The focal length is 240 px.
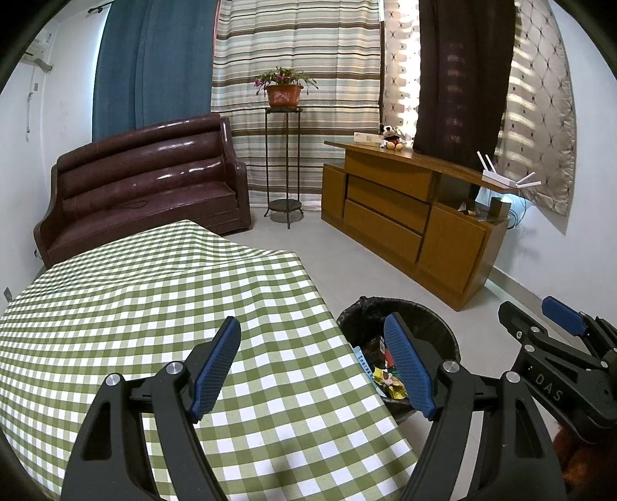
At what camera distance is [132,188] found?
4.751 feet

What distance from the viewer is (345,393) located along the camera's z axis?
0.197 m

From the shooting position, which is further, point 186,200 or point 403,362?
point 186,200

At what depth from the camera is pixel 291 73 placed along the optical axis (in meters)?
1.236

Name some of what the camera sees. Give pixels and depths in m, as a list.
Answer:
- plant (284, 87): 1.317 m
- table (154, 308): 0.276 m
- dark sofa (147, 181): 1.511 m

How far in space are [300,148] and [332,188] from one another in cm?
49.6

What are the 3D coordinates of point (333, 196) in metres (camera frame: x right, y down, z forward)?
(0.161, -0.467, 1.705)

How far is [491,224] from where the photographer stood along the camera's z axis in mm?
829

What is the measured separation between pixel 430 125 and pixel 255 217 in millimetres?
1587

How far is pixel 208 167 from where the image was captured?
5.732ft

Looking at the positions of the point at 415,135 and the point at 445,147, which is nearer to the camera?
the point at 445,147

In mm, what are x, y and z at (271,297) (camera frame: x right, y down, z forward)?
(-54, 50, 309)

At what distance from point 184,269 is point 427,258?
112.7 cm

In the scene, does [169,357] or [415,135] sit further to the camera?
[415,135]

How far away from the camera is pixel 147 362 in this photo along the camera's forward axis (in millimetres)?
203

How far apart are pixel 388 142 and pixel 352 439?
5.213 ft

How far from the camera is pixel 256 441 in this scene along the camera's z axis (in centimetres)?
15.2

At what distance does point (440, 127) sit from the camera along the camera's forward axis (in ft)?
3.951
